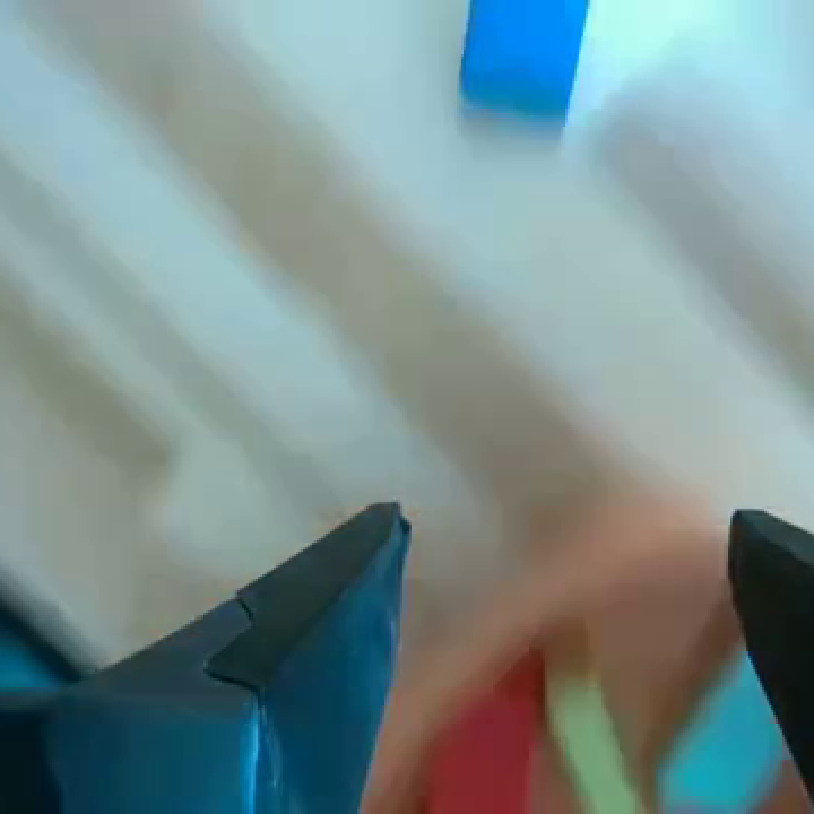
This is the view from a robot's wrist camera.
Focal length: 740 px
In OpenGL-style texture coordinates with v = 0 at the bottom of the image, which has the smaller v, the blue block at (521, 80) or the red block at (480, 772)?
The red block.

Sorting by position in the frame with the highest in the image listed first, which of the red block at (480, 772) or the blue block at (521, 80) comes first?
The blue block.

